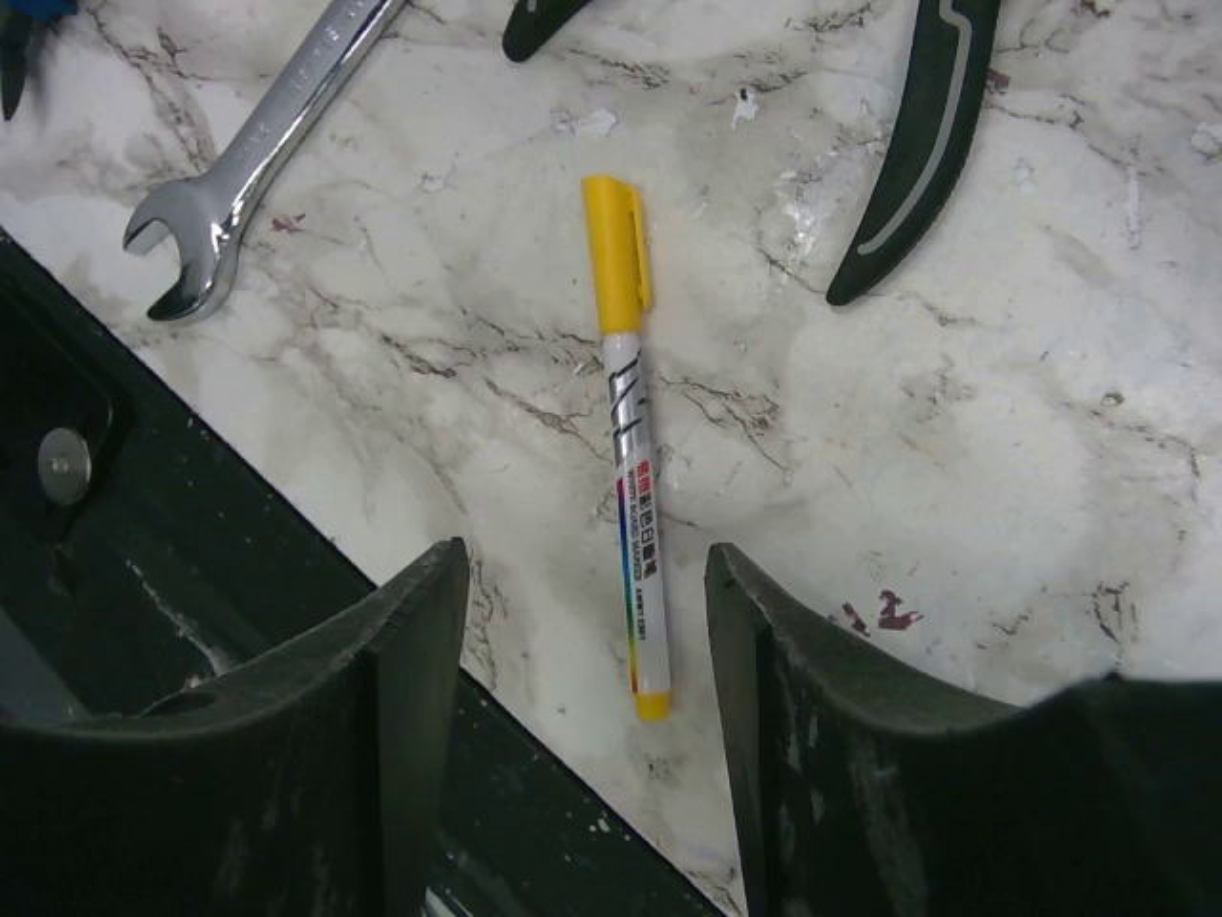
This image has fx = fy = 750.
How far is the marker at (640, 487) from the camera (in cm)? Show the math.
Physical span ≈ 14.1 cm
Edges: (610, 178), (663, 716)
Span in the image = √((663 − 610)² + (716 − 178)²) = 541 px
Distance from the camera = focal length × physical span / span in the image = 750 × 14.1 / 541 = 19.5 cm
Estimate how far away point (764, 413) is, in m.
0.190
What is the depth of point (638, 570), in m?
0.196
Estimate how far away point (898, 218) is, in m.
0.168
